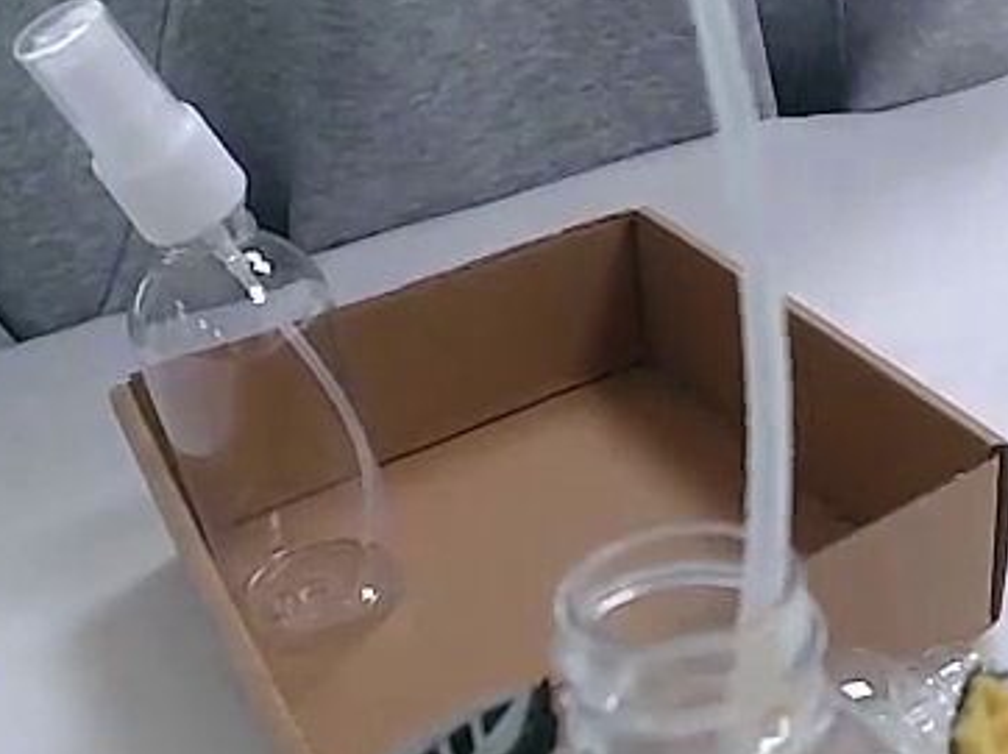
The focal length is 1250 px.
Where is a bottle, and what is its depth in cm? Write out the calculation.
Location: (232, 315)
Endpoints: (134, 345), (319, 273)
Apparent size = sqrt((319 - 134)^2 + (345 - 273)^2) = 199 px
Physical size: about 4.4 cm
Distance from the camera = focal length * physical size / apparent size = 1250 * 4.4 / 199 = 27.6 cm
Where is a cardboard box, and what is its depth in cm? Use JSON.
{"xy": [547, 393], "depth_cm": 41.6}
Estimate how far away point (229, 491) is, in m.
0.317
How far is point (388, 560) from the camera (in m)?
0.350
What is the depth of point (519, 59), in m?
0.514
